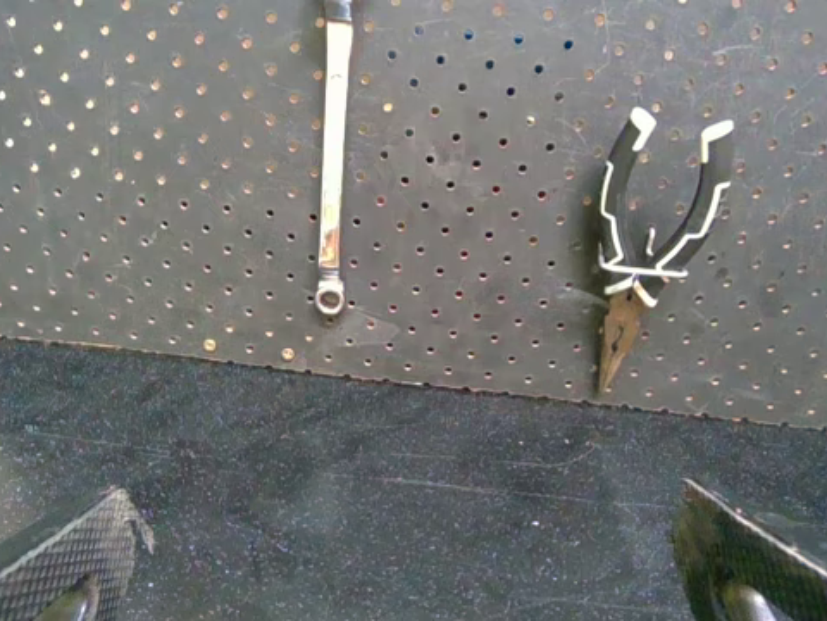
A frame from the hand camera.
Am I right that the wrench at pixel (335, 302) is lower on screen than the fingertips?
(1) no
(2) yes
(1)
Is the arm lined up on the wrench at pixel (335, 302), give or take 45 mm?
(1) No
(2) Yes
(1)
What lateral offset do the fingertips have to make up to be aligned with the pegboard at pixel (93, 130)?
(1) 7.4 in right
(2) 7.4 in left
(2)
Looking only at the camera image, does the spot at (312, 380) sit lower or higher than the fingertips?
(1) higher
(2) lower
(1)
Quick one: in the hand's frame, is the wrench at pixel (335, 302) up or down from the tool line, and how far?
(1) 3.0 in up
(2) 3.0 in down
(2)
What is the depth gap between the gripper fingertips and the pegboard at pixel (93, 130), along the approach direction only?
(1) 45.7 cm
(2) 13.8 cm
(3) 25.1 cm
(3)
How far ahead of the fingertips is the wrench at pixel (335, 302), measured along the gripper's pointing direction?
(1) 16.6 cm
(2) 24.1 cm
(2)
